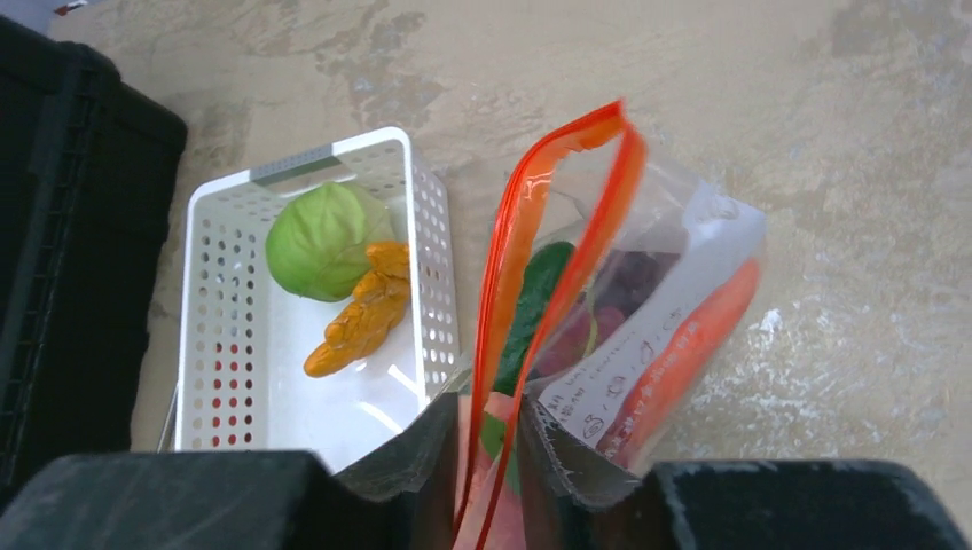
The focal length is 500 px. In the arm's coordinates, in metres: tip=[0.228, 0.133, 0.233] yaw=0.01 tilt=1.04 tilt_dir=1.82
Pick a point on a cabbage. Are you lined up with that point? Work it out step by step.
Cabbage: pixel (332, 220)
Going straight down, the gripper lands at: (608, 407)
Gap right in the image ~ -0.171 m
Gap up in the image ~ 0.132 m
Image right, in the arm's axes = (cos(yaw), sin(yaw)) = (cos(0.01), sin(0.01)) = (1.000, 0.010)
Image up, in the arm's axes = (-sin(yaw), cos(yaw)) = (-0.010, 1.000)
Move = gap right * image right + gap up * image up = -0.171 * (1.000, 0.010) + 0.132 * (-0.010, 1.000) = (-0.172, 0.130) m
Goal = tip + move = (0.228, 0.133) + (-0.172, 0.130) = (0.056, 0.263) m
Distance to move = sqrt((-0.172)**2 + 0.130**2) = 0.216 m
Lined up (within 0.02 m)? 0.216 >= 0.02, so no
